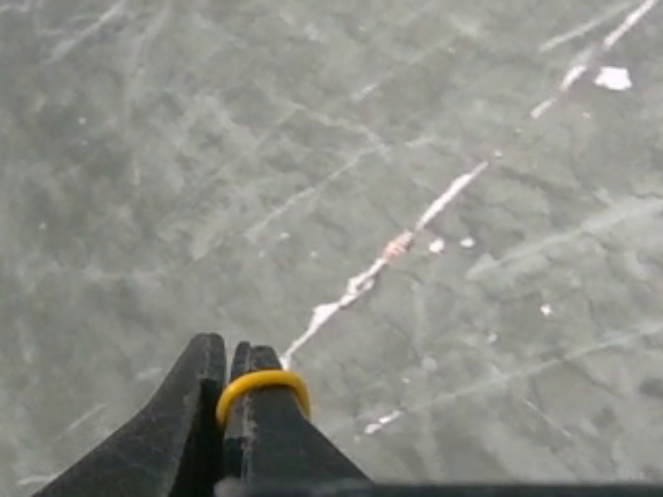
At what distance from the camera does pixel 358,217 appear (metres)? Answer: 0.259 m
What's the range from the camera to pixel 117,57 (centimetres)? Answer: 35.3 cm
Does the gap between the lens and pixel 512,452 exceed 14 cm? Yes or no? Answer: yes
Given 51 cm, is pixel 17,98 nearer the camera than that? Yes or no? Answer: yes
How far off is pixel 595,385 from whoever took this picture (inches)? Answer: 8.1 in
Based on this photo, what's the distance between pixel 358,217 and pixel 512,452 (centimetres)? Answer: 8.1 cm
